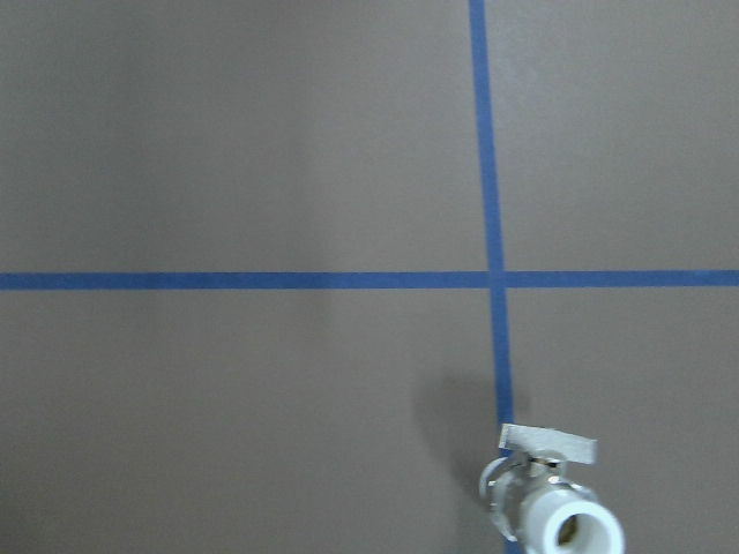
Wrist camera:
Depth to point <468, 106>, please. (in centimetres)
33.4 cm.
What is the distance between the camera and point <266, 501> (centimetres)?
30.4 cm.
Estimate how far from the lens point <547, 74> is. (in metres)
0.338 m.
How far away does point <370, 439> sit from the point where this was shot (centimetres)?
31.0 cm.
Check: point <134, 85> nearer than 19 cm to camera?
No.
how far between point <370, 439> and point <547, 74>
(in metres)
0.251 m.
